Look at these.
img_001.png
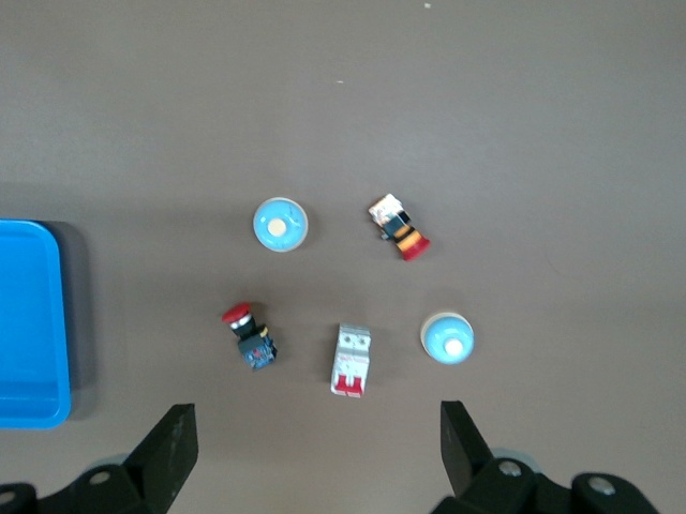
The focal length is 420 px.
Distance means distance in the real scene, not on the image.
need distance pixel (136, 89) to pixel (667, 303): approximately 0.697 m
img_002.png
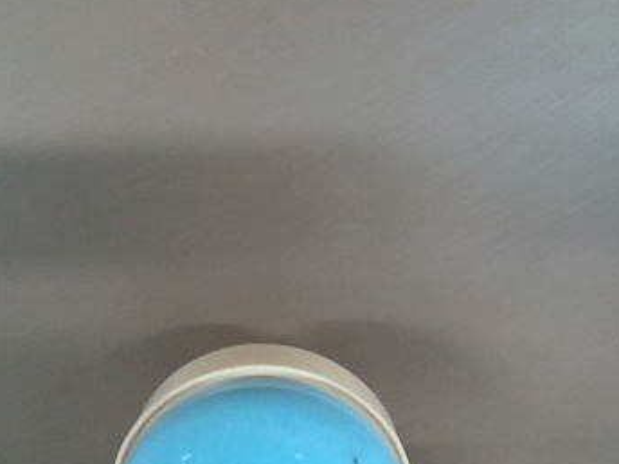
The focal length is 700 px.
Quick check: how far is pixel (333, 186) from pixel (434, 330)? approximately 0.045 m
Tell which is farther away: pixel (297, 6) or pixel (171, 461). pixel (297, 6)
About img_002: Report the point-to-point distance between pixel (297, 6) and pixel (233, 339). approximately 0.084 m
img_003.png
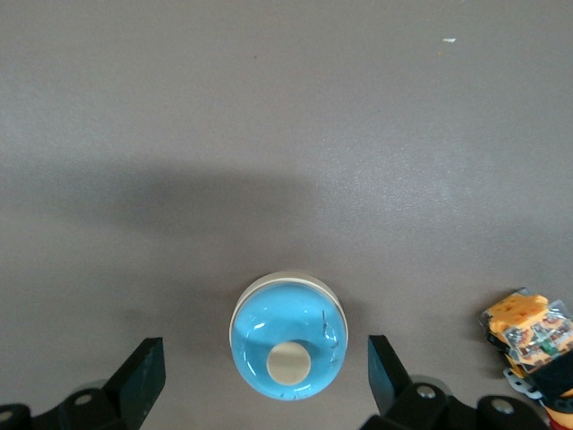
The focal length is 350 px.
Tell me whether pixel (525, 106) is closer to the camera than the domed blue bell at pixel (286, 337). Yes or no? no
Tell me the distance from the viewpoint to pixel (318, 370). approximately 0.161 m
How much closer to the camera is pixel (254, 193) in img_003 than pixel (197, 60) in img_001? 0.281 m
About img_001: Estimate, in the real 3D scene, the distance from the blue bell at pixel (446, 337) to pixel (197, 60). approximately 0.433 m
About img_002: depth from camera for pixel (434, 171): approximately 0.173 m
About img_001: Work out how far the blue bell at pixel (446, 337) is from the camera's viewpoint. approximately 0.493 m
